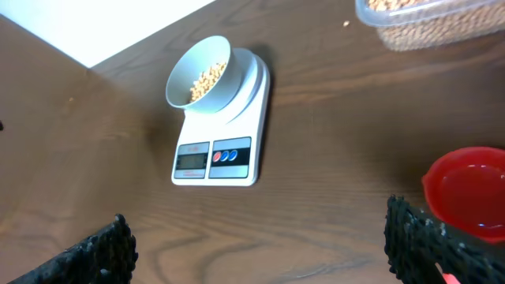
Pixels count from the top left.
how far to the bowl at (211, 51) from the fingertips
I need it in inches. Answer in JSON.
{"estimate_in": 13.5}
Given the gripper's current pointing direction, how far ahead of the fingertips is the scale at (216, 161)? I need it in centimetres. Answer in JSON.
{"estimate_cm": 23.7}
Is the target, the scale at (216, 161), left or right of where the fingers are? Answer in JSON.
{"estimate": "left"}
